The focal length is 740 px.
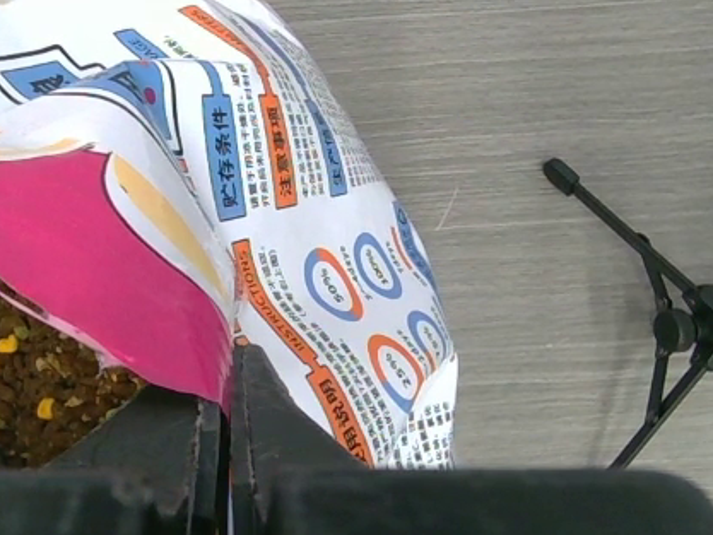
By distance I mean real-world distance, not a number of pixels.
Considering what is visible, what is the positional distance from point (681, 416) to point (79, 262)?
0.42m

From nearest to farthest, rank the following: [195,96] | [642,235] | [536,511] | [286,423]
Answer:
[536,511] < [286,423] < [195,96] < [642,235]

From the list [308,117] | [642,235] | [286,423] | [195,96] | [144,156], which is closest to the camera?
[286,423]

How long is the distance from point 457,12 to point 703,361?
0.771 ft

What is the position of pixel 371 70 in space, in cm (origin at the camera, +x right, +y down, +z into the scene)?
(0.7, -11.6, 44.4)

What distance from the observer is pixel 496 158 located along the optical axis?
0.45 metres

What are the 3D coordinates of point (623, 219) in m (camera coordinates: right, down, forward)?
(0.152, -0.028, 0.457)

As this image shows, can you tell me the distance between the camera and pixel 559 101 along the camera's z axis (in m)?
0.46

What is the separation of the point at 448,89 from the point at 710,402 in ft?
0.77

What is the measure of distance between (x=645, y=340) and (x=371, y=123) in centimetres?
20.2

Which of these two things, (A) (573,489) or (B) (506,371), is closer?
(A) (573,489)

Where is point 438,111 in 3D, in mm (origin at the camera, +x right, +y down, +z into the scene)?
(46, -92, 448)

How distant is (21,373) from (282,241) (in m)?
0.20

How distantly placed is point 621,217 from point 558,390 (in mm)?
107

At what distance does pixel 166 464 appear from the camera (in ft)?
0.27

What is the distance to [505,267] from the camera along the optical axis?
0.45 meters

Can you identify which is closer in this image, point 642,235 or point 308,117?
point 308,117

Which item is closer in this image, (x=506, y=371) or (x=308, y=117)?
(x=308, y=117)

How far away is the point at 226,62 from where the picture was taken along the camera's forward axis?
163 millimetres

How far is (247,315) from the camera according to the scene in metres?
0.15

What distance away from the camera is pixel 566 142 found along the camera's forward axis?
45.6 cm

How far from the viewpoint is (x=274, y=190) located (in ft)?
0.53

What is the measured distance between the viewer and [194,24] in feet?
0.54
